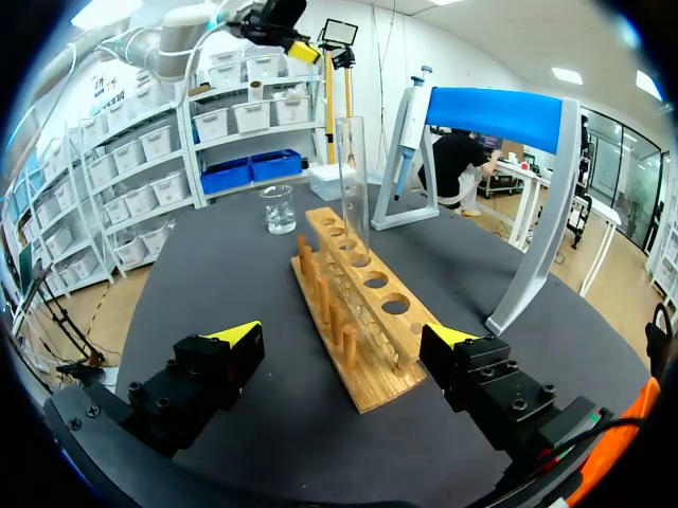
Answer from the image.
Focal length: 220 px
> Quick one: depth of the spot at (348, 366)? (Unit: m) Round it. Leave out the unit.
0.18
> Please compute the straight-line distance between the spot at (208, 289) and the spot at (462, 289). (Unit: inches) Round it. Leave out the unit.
15
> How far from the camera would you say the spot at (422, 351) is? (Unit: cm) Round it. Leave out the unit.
10
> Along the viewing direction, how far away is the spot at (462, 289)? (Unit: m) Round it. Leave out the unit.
0.28
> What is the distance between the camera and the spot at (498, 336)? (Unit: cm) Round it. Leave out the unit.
20
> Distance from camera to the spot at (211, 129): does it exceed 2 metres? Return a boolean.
false
